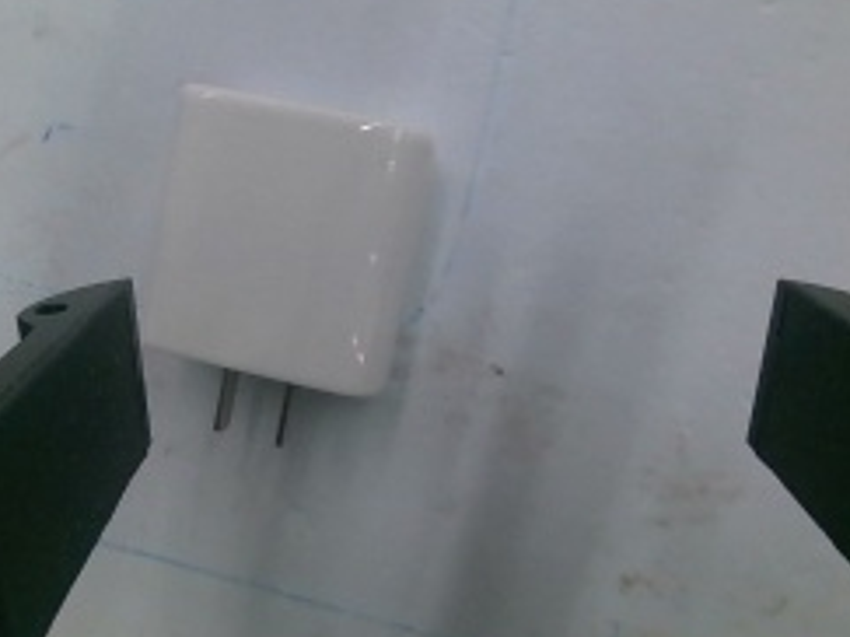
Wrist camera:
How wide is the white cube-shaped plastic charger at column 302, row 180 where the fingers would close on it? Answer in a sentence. A gripper closing on the white cube-shaped plastic charger at column 302, row 180 needs an opening of about 4.8cm.
